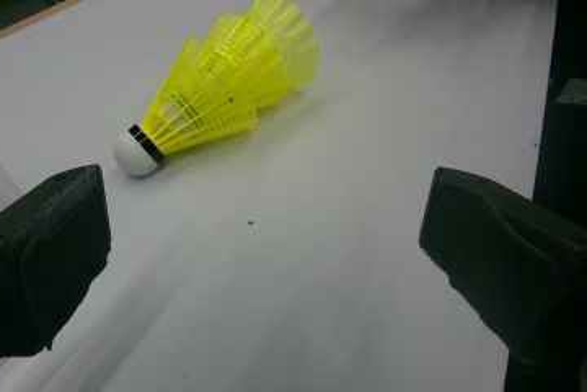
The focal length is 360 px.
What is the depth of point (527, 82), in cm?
23.6
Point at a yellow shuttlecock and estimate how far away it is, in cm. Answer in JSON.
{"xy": [235, 72], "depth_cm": 20.9}
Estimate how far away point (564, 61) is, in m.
0.248
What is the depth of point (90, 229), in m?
0.084
